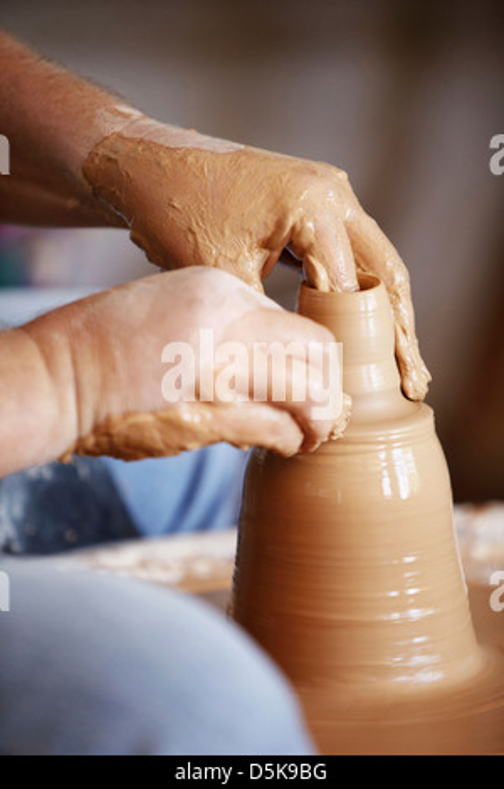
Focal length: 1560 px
Input: Would a ruler show the clay pot at [357, 541] as wider than 2 in? Write 1 for yes and 0 for no.
Output: 1
Input: Compute the depth of the clay pot at [357, 541] in camera coordinates. Round it. Use a full sentence.
Output: The clay pot at [357, 541] is at a depth of 25 in.
Input: How long is the clay pot at [357, 541] physically? Round it. Use a full sentence.
Output: The estimated length of the clay pot at [357, 541] is 8 in.
